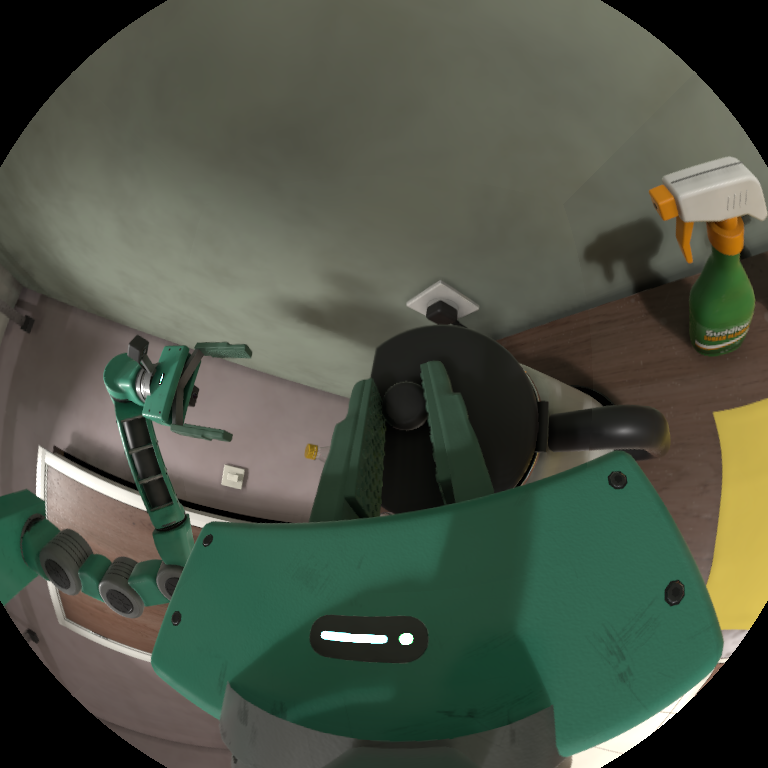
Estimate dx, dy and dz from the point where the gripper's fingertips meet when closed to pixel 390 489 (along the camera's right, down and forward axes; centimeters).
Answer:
(-0.6, 6.1, -1.2)

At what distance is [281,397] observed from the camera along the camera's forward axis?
105.6 cm

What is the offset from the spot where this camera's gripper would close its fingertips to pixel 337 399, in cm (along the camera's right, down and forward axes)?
(-22.0, 7.5, 103.9)

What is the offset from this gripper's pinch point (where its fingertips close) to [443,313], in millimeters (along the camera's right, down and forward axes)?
(77, -98, 227)

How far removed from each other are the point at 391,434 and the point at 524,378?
0.081m

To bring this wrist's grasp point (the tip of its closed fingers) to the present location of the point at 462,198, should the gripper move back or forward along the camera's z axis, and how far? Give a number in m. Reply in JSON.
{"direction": "forward", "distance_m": 0.067}

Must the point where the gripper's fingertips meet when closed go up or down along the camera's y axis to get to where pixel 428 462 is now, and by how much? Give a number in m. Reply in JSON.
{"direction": "down", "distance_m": 0.045}

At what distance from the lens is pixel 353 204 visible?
0.244 metres

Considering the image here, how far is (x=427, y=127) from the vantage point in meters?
0.145

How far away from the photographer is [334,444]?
93mm

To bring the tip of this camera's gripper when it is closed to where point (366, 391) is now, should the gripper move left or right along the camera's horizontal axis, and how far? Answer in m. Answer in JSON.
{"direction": "left", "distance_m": 0.018}

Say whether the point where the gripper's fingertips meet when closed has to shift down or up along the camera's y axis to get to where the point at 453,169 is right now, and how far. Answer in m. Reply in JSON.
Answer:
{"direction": "up", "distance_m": 0.192}

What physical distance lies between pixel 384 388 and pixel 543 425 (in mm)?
93

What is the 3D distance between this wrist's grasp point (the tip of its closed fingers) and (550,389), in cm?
10.3

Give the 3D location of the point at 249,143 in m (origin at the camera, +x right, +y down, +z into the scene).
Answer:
(-0.133, -0.239, 0.161)

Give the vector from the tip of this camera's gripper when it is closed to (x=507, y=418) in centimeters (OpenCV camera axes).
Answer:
(5.5, 2.3, -1.8)

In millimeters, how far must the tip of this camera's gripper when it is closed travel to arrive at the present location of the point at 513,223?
225

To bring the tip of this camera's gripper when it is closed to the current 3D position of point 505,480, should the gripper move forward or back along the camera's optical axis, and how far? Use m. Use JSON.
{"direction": "back", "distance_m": 0.025}

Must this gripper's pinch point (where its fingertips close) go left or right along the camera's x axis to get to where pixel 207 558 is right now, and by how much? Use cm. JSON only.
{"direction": "left", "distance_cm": 5.4}

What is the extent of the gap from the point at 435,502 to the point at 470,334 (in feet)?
0.320
